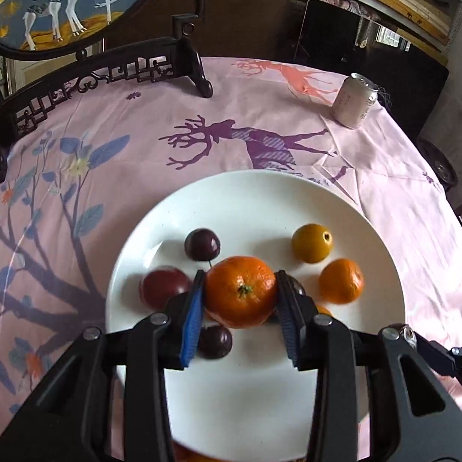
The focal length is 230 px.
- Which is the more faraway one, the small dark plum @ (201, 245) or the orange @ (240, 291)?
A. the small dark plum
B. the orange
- A. the small dark plum
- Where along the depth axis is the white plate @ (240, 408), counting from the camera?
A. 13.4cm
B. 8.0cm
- A. 13.4cm
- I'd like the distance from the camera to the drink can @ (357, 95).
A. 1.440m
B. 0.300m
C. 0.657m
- B. 0.300m
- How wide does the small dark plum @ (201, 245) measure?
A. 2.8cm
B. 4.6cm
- A. 2.8cm
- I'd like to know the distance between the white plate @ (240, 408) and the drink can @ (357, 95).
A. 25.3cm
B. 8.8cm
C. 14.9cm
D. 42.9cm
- D. 42.9cm
